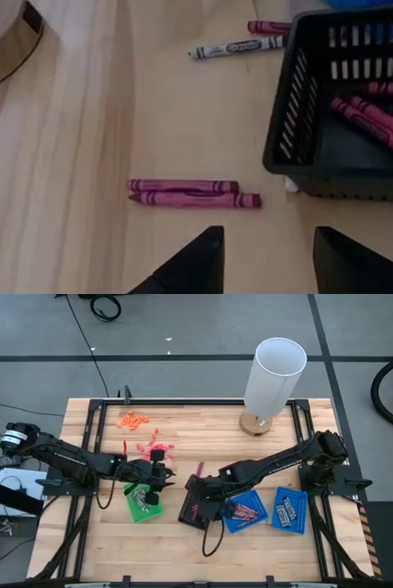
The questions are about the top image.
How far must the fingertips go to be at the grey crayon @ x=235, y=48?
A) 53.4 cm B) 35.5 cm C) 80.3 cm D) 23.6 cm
D

